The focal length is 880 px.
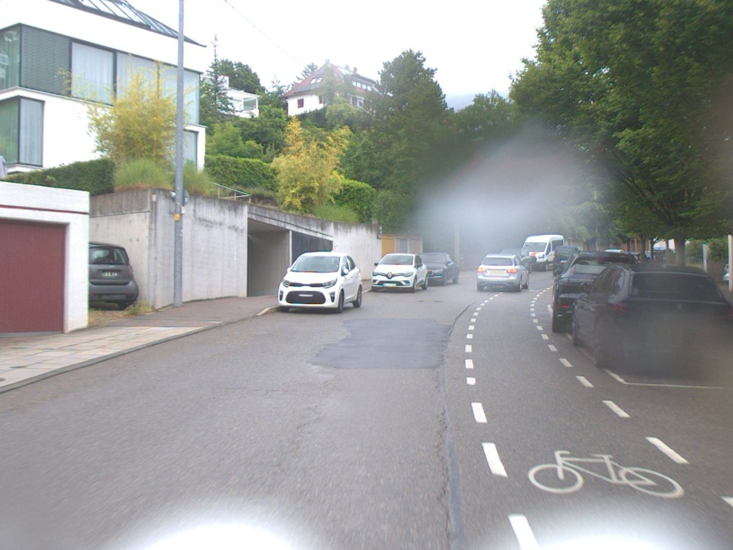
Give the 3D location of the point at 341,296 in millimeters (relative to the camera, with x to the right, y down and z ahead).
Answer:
(-637, 513, 22307)

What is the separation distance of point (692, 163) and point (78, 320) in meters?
12.5

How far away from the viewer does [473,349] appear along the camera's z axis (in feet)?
48.7

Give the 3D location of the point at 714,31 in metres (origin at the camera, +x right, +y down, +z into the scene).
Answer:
(4.92, -3.27, 12.24)

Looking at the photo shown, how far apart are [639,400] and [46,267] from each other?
473 inches

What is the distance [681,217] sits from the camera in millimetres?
20735

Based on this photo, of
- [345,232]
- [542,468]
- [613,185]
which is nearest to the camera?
[542,468]

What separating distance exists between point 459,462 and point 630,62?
33.7ft

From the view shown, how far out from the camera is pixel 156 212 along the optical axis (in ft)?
70.8

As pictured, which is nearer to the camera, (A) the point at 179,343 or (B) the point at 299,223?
(A) the point at 179,343

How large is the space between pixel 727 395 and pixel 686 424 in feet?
8.87

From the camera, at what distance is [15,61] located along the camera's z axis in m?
37.8

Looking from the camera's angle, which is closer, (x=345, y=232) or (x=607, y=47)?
(x=607, y=47)

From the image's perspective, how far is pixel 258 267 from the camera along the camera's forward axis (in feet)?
112

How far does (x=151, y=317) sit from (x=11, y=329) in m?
3.83

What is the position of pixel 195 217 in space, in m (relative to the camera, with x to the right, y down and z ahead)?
(-4.60, -1.47, 23.85)

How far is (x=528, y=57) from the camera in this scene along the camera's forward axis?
76.8 ft

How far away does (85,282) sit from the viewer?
17.9 m

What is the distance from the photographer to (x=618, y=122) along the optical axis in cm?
1911

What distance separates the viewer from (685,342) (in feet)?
38.3

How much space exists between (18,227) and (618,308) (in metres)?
11.2

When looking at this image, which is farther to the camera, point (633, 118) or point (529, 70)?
point (529, 70)

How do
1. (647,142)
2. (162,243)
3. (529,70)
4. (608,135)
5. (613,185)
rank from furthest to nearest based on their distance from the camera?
1. (613,185)
2. (529,70)
3. (162,243)
4. (608,135)
5. (647,142)
